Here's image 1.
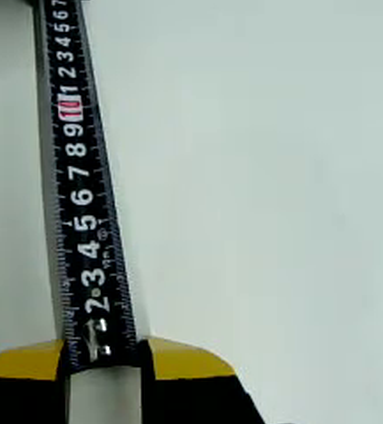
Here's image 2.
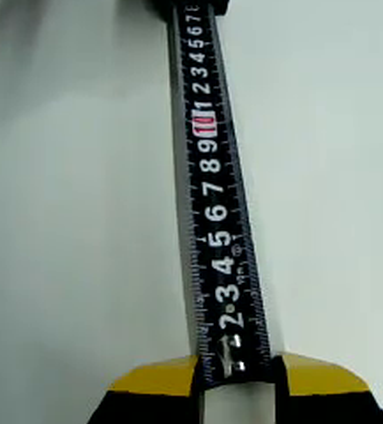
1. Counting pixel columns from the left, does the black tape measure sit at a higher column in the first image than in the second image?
no
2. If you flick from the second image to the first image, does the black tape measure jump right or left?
left
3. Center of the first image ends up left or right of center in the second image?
right
